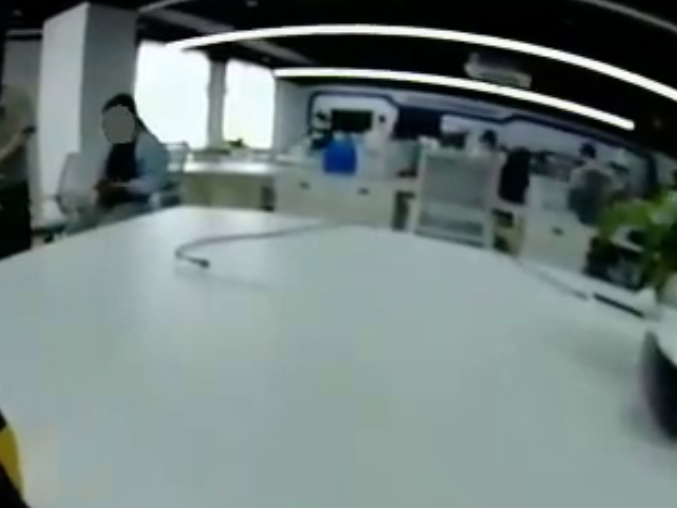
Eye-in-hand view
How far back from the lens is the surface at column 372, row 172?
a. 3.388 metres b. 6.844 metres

a

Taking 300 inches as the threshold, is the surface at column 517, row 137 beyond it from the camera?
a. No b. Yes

a

